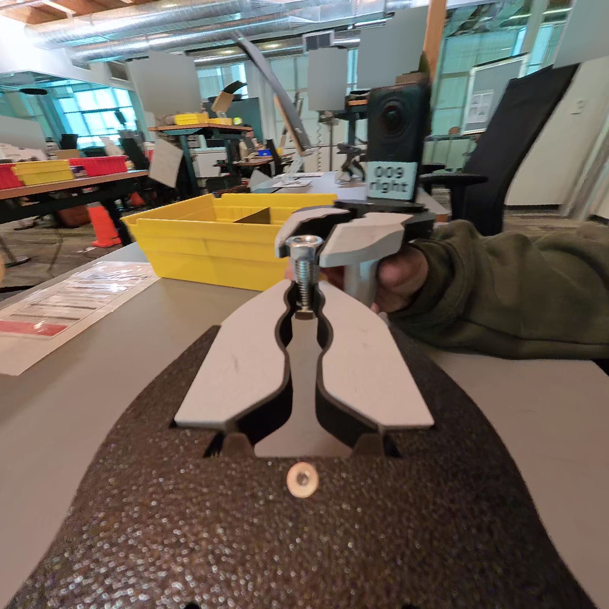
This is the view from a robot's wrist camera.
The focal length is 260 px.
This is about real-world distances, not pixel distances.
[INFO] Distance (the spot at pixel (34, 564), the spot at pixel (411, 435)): 21.5 centimetres
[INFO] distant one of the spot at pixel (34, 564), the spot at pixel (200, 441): the spot at pixel (34, 564)
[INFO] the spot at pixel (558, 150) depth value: 294.4 centimetres
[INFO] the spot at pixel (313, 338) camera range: 28.3 centimetres
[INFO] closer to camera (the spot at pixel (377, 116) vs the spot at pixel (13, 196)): the spot at pixel (377, 116)
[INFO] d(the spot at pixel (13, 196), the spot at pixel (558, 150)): 480.1 centimetres
